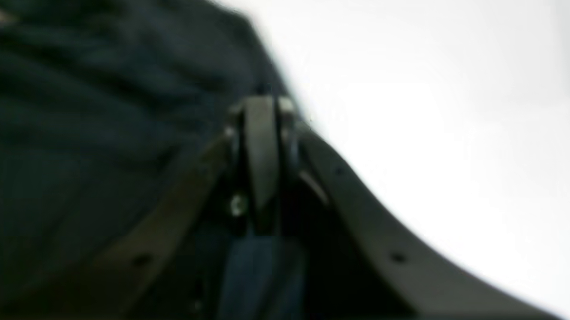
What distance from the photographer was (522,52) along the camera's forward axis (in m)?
0.207

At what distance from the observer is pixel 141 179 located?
16.7 centimetres

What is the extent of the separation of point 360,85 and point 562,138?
0.116m

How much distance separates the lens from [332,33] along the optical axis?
0.202m

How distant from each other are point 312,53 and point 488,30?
0.116 meters

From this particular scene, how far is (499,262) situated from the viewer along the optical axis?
0.536 feet

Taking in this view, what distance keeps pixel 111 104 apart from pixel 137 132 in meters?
0.023

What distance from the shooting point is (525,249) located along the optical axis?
0.167m

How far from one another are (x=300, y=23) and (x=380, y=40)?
0.051 meters

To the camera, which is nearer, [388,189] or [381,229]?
[381,229]

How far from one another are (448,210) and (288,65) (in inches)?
4.58

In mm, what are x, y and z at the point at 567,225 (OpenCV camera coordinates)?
(143, 33, 172)

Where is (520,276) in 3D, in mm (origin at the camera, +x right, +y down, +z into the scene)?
(112, 55, 162)

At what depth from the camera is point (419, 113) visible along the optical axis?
187mm

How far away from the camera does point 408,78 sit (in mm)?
195

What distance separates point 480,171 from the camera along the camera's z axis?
0.585ft

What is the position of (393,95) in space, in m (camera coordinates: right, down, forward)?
(0.062, -0.037, 0.190)

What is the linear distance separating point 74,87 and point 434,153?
20.1cm

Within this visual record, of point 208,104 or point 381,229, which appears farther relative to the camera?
point 208,104

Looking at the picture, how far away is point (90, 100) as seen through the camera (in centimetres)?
17.5

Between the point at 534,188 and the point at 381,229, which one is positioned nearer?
the point at 381,229
